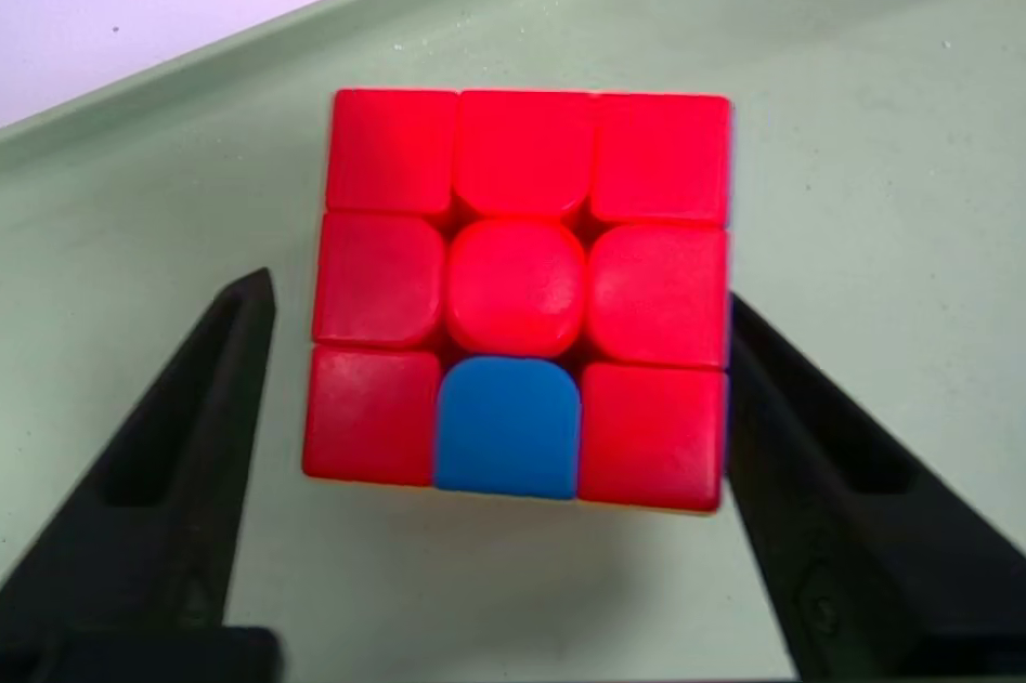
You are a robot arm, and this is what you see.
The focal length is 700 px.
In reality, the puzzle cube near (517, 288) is 2 in wide.
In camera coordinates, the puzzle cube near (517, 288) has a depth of 4 in.
